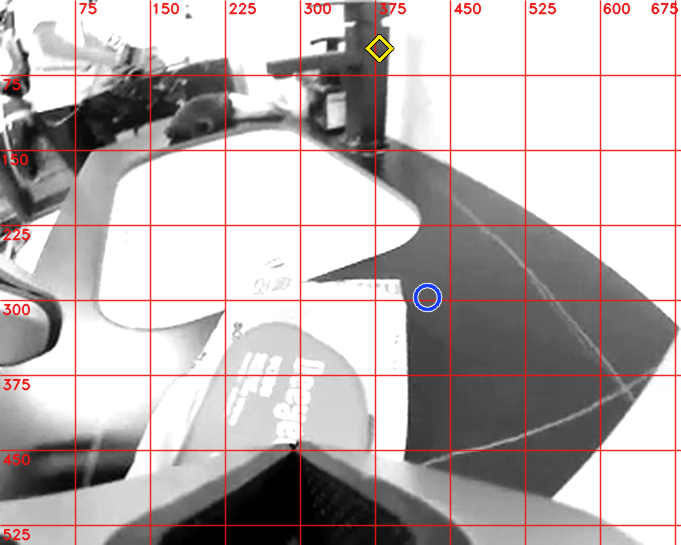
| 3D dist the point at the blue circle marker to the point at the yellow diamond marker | 11.1 in |
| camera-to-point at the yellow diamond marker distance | 12.2 in |
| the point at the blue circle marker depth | 8.0 in |
